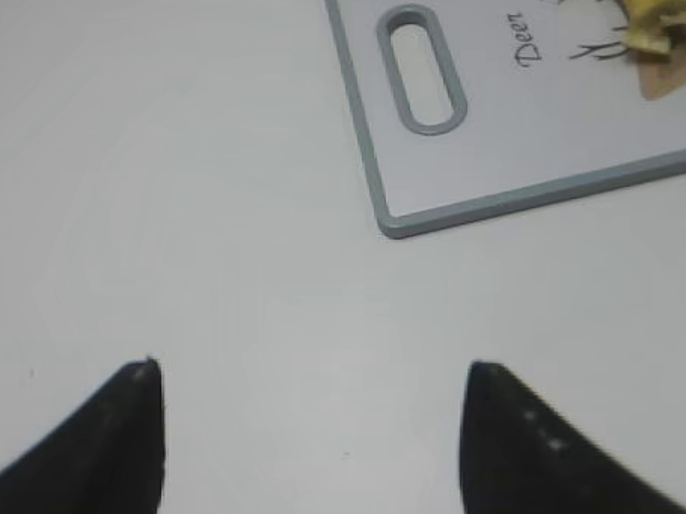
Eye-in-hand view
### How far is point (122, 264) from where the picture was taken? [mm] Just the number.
436

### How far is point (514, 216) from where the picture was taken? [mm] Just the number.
410

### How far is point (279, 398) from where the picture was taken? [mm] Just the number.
379

